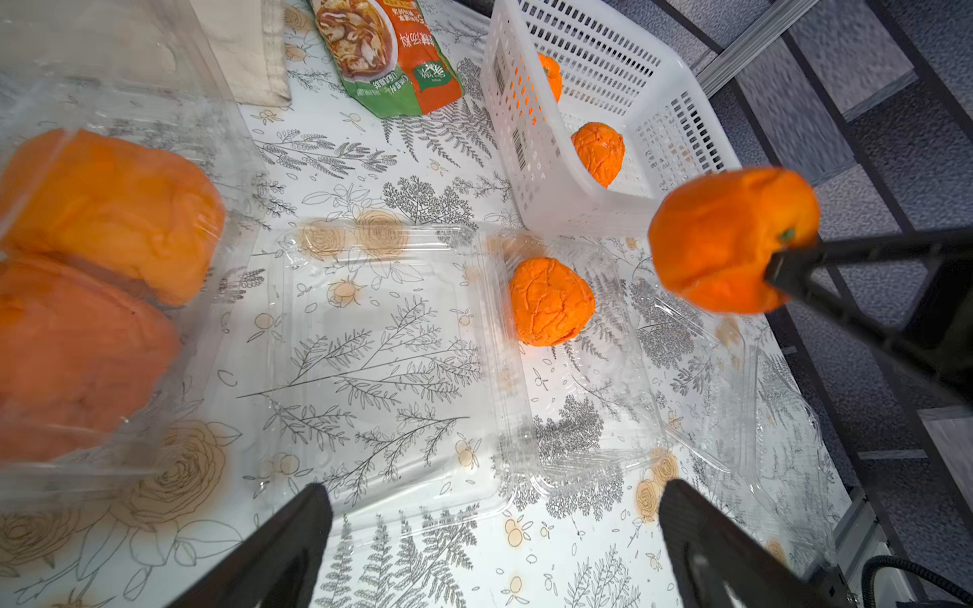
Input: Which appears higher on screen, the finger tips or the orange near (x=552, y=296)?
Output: The orange near (x=552, y=296)
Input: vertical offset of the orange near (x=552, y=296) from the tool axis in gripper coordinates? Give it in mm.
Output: 23 millimeters down
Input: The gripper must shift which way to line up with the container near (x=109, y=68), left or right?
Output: Left
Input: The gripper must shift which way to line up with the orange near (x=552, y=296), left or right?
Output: Right
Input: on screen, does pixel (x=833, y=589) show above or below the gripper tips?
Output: Below
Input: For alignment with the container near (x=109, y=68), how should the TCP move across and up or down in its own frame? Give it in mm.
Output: 222 millimeters to the left, then 112 millimeters up
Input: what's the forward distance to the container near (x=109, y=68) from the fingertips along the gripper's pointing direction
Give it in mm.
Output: 172 millimeters
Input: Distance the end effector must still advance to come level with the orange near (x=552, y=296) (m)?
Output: 0.165 meters
